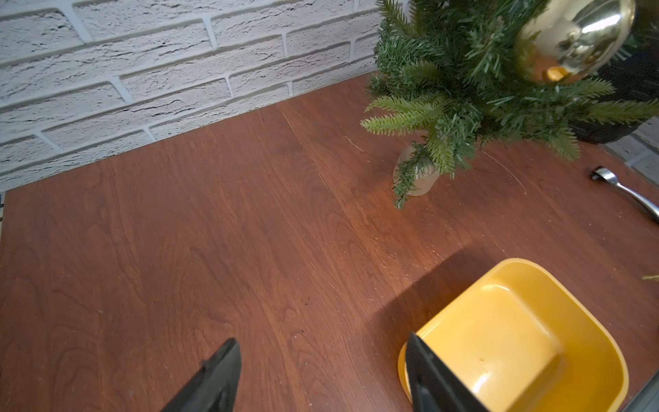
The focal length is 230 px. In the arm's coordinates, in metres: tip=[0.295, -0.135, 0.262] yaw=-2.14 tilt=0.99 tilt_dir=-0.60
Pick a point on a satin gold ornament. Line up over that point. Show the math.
Satin gold ornament: pixel (575, 36)
Where the gripper would land: (318, 351)
Offset right in the picture ~ 0.158 m
Offset up in the picture ~ 0.157 m
Picture right, in the arm's axes = (cos(yaw), sin(yaw)) = (cos(-2.14), sin(-2.14)) = (-0.539, -0.842)
Picture up, in the arm's axes = (-sin(yaw), cos(yaw)) = (0.842, -0.539)
Move = offset right * picture right + offset up * picture up = 0.158 * (-0.539, -0.842) + 0.157 * (0.842, -0.539) = (0.047, -0.218) m
New position = tip + move = (0.295, -0.135) + (0.047, -0.218) = (0.342, -0.353) m
Distance to move = sqrt(0.047**2 + (-0.218)**2) = 0.223 m
Lined up already (within 0.02 m)? 0.223 >= 0.02, so no
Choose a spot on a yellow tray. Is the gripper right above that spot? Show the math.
Yellow tray: pixel (516, 336)
Where the gripper would land: (318, 351)
Offset right in the picture ~ 0.282 m
Offset up in the picture ~ 0.014 m
Picture right, in the arm's axes = (cos(yaw), sin(yaw)) = (cos(-2.14), sin(-2.14)) = (-0.539, -0.842)
Picture up, in the arm's axes = (-sin(yaw), cos(yaw)) = (0.842, -0.539)
Move = offset right * picture right + offset up * picture up = 0.282 * (-0.539, -0.842) + 0.014 * (0.842, -0.539) = (-0.140, -0.245) m
New position = tip + move = (0.295, -0.135) + (-0.140, -0.245) = (0.155, -0.380) m
Distance to move = sqrt((-0.140)**2 + (-0.245)**2) = 0.282 m
Lined up (within 0.02 m)? 0.282 >= 0.02, so no
